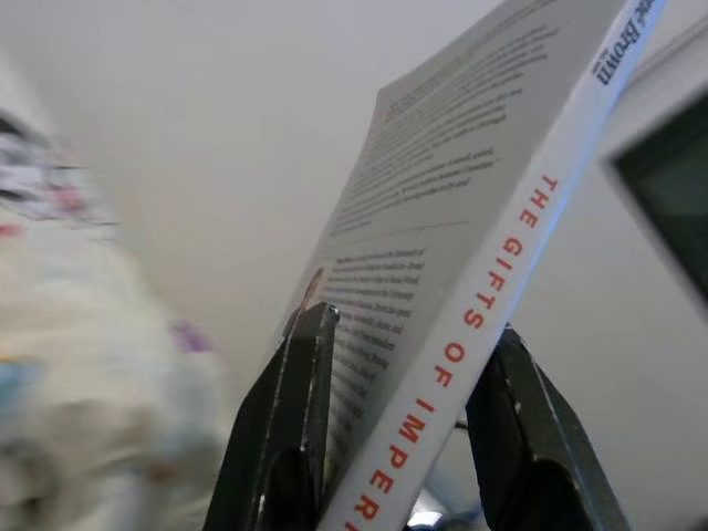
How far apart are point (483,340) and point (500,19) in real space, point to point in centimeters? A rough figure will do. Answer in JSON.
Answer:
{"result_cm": 13}
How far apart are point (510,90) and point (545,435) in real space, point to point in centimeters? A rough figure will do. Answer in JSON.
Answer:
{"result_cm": 8}
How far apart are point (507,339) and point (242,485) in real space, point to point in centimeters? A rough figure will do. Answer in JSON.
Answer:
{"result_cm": 5}
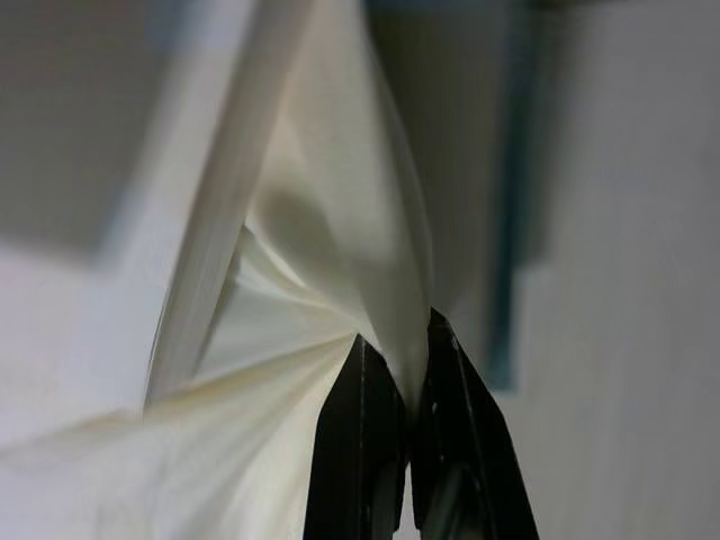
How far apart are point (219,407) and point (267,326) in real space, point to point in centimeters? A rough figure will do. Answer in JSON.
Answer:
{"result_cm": 3}
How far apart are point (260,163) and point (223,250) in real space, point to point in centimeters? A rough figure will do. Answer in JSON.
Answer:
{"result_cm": 2}
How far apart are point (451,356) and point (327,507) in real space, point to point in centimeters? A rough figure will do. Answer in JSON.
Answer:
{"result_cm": 3}
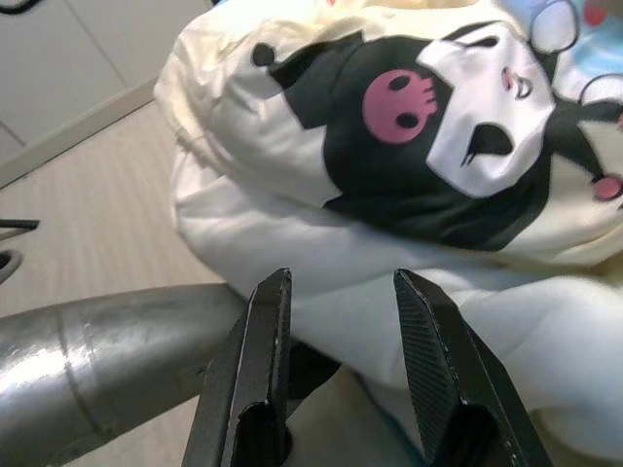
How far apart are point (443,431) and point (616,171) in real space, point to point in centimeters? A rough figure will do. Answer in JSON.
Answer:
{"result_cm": 13}
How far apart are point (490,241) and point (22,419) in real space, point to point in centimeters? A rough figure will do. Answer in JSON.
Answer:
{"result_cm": 28}
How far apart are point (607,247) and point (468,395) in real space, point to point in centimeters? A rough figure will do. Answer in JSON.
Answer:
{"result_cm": 11}
